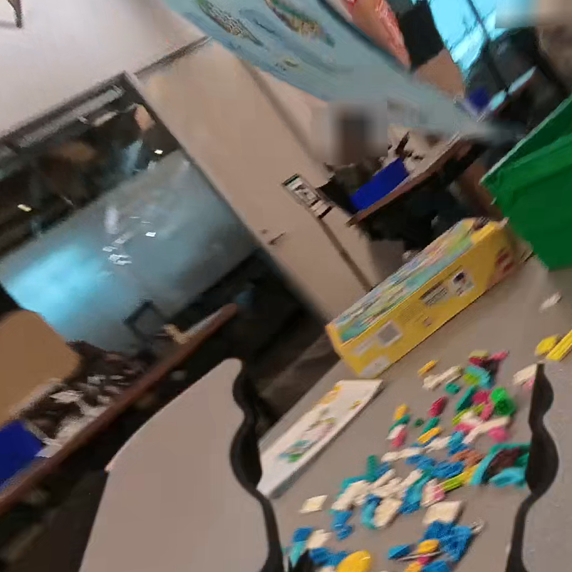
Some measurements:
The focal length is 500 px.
1. How far is the point at (88, 137) from where the picture was taken? Answer in a sentence.
The distance from the camera to the point at (88, 137) is 14.1 feet.
2. Under 5 feet from the camera, the point at (70, 275)? Reply YES or NO.
NO
3. What's the spatial distance between the point at (524, 99) and the point at (49, 228)? Answer in a sentence.
A straight line from the point at (524, 99) to the point at (49, 228) would be 10.4 feet long.
4. Work out how far the point at (88, 137) is from the point at (128, 29). Answer in a sentence.
The point at (88, 137) and the point at (128, 29) are 2.9 feet apart.
5. What is the distance between the camera and the point at (440, 456)? Answer in a sentence.
In camera coordinates, the point at (440, 456) has a depth of 1.3 feet.
6. What's the distance between the point at (70, 275) and the point at (105, 527)? Answer in a sentence.
The distance of the point at (70, 275) from the point at (105, 527) is about 13.7 feet.
7. The point at (128, 29) is how far from the camera? Answer in a sentence.
Judging by eye, the point at (128, 29) is 14.8 feet from the camera.
8. Estimate depth: the point at (49, 228). Answer in a sentence.
The point at (49, 228) lies at roughly 13.3 feet from the camera.
